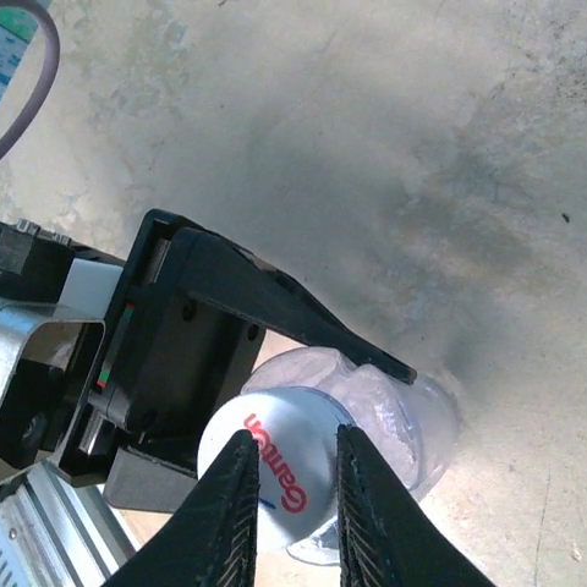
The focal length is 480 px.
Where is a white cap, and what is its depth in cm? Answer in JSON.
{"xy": [292, 422], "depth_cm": 9.9}
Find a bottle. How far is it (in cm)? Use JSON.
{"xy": [306, 391], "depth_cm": 10.7}
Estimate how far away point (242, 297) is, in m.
0.15
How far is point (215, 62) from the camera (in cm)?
38.6
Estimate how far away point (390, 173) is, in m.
0.30
